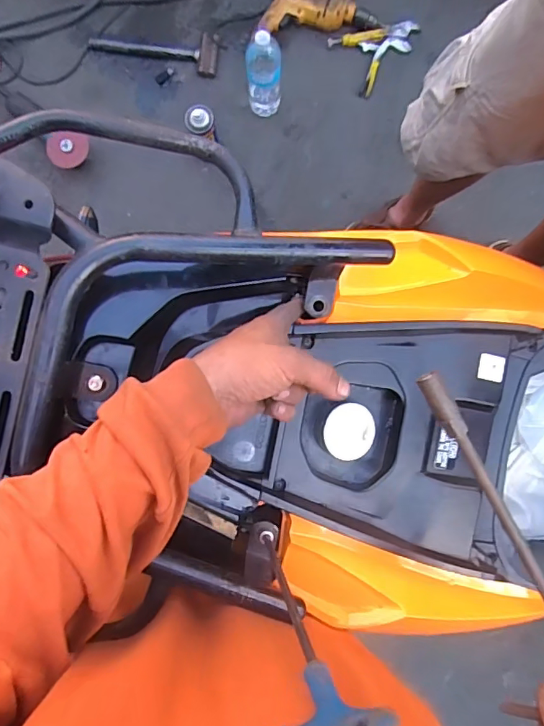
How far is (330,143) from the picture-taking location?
4.006 feet

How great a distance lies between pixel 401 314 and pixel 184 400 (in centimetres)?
24.3

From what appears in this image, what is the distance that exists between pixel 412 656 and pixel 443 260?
1207 mm

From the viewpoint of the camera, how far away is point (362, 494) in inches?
18.62

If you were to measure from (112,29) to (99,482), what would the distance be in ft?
4.211

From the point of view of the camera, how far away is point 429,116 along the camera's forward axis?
27.77 inches

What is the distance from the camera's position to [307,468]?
0.449m

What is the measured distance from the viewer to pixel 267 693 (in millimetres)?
293

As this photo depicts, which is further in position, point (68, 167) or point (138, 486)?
point (68, 167)

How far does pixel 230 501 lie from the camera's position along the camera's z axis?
1.437 feet

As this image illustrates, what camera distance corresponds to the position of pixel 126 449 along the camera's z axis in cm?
29.2

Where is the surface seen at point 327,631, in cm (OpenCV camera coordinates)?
(4.6, 22.4, 40.4)

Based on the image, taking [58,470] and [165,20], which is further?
[165,20]

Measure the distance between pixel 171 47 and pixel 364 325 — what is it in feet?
3.522

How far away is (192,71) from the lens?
3.865 ft

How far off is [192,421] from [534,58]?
51.1 cm

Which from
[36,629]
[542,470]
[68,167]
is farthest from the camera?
[68,167]

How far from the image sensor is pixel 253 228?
0.369m

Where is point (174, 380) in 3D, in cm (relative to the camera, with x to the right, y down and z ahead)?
(-6.3, 1.1, 31.1)

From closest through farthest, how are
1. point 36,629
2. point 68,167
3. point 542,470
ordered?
point 36,629
point 542,470
point 68,167

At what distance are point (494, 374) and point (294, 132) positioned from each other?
0.944 meters

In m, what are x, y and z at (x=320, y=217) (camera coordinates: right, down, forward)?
(0.123, -0.370, 1.237)

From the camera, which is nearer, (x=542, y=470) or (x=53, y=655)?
(x=53, y=655)
